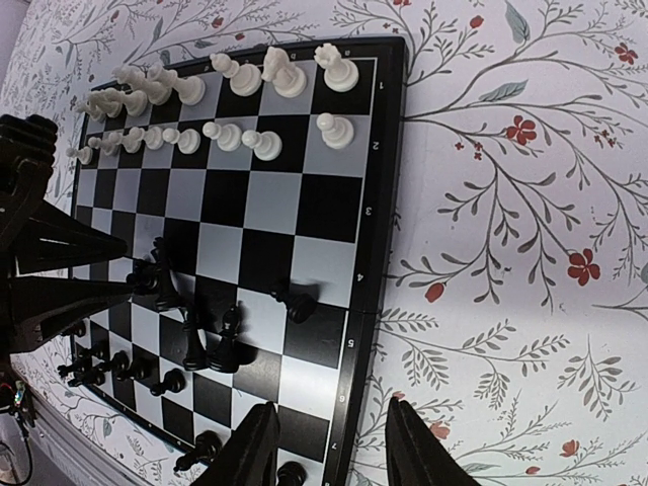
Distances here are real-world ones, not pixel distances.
Between pixel (x=309, y=160) and pixel (x=542, y=461), the distance is 21.3 centimetres.
From the viewpoint of this photo, pixel (x=309, y=160) is 17.1 centimetres away.
The distance from the camera to pixel (x=333, y=272) is 16.8 centimetres.
Relative to the camera, pixel (x=302, y=471) is deeper than pixel (x=272, y=443) by 8.7 centimetres.
distance from pixel (x=333, y=272) to pixel (x=272, y=443) is roughly 9.3 centimetres
Pixel (x=542, y=461) sits 14.2 centimetres from the camera.
From the viewpoint of this photo, pixel (x=125, y=193) is 22.2 centimetres away.
